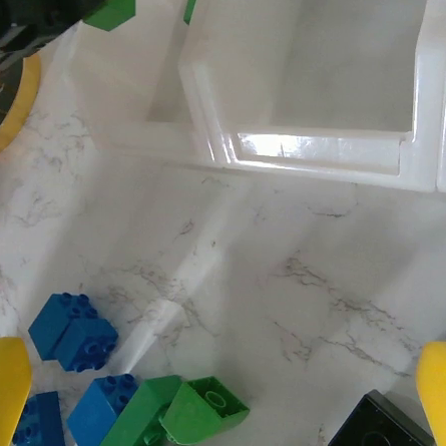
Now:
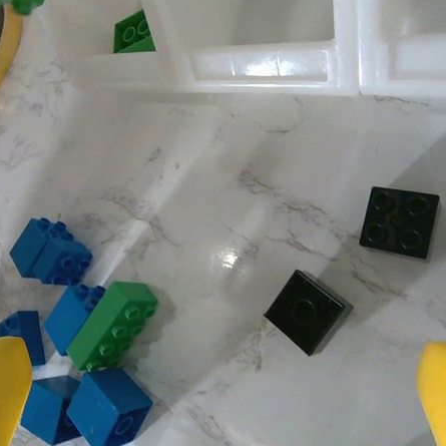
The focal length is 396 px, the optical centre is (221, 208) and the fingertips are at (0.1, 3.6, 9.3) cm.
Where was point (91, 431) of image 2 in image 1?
out of view
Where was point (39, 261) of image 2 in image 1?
[61, 344]
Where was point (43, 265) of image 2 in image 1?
[65, 350]
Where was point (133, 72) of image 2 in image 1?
[166, 139]
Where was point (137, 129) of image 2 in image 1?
[167, 197]
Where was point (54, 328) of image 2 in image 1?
[79, 428]
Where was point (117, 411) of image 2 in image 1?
out of view
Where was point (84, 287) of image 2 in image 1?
[111, 379]
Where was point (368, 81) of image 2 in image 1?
out of view
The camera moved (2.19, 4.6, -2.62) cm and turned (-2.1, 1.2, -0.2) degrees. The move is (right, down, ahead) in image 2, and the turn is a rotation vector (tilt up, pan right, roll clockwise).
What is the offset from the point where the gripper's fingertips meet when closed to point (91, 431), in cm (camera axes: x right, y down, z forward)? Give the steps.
Match in image 1: out of view, so can't triangulate
Depth by eye ≈ 24.6 cm
Right of the camera ≈ -8.2 cm
Down from the camera ≈ 14.0 cm
From the fingertips = (right, down, depth) - fingertips = (-8.2, 14.0, 24.6) - (0.1, 3.6, 9.3) = (-8.3, 10.4, 15.3) cm
Between the fingers? no
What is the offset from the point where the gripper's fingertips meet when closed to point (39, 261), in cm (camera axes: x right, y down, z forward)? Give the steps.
Match in image 1: (61, 344)
Lens distortion: small
Corrected for the turn = (61, 344) rotated by (2.1, -1.2, 0.2) degrees = (53, 329)
Shift in y = 329 - 261 = 68 px
Pixels from centre = 329 - 208 = 121 px
Depth = (focal length · move down - pixels from centre · move ahead) / shift = (396 · 4.6 - 121 · (-2.62)) / 68 = (1821.6 - (-317.02)) / 68 = 2138.62 / 68 = 31.5 cm
Right of the camera = (x - centre x) · depth / focal length = (39 - 221) · 31.5 / 396 = -14.5 cm
Down from the camera = (y - centre y) · depth / focal length = (261 - 208) · 31.5 / 396 = 4.2 cm
From the fingertips = (right, down, depth) - fingertips = (-14.5, 4.2, 31.5) - (0.1, 3.6, 9.3) = (-14.6, 0.6, 22.2) cm
Between the fingers? no
